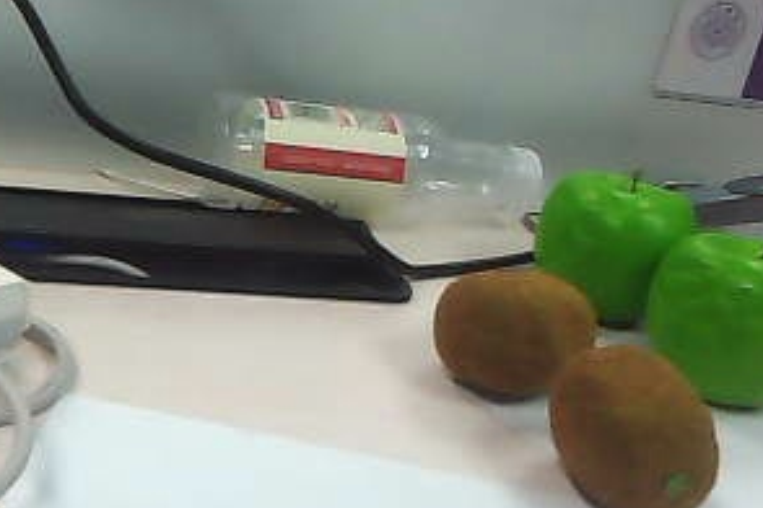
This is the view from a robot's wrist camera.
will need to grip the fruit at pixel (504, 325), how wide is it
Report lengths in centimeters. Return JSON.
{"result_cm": 6.9}
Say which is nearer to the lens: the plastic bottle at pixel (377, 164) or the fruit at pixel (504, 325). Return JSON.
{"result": "fruit"}
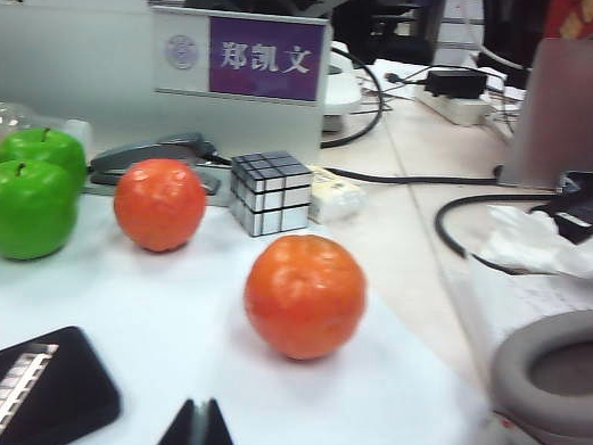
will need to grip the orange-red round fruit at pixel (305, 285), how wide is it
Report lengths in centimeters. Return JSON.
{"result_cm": 7.2}
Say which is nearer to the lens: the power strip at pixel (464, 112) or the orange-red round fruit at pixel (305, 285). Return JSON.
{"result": "orange-red round fruit"}
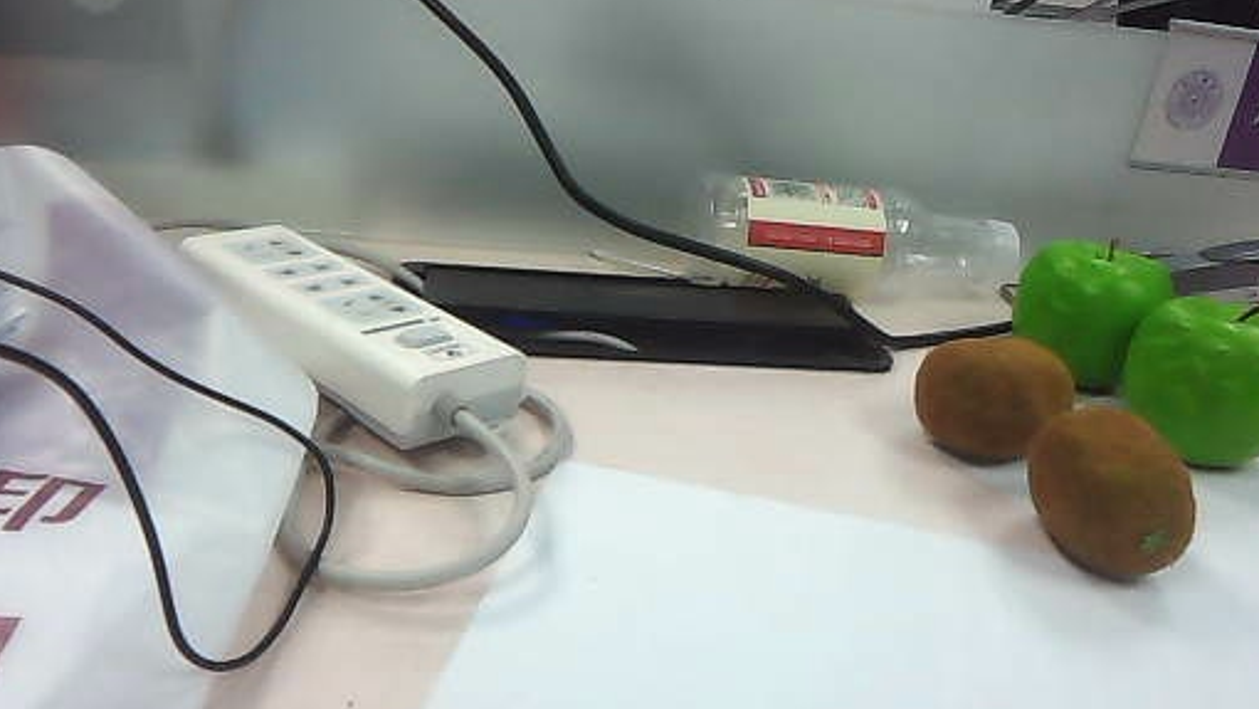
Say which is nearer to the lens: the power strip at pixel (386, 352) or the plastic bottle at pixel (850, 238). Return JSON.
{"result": "power strip"}
